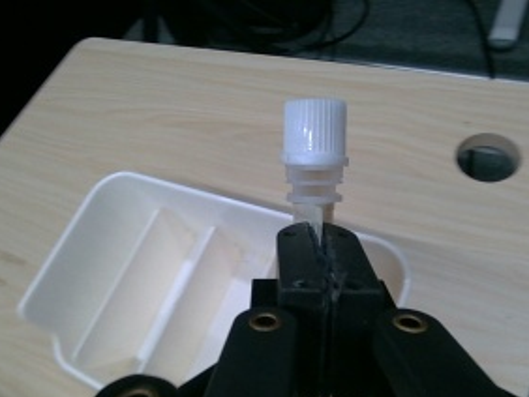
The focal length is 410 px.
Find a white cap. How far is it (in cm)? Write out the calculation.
Location: (314, 133)
Endpoints: (315, 98), (315, 167)
Apparent size = 167 - 98 = 69 px
Real size ≈ 1.8 cm
Distance from the camera = focal length · real size / apparent size = 410 · 1.8 / 69 = 10.7 cm
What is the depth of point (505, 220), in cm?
30.5
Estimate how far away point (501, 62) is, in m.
1.16
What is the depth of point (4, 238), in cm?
43.8
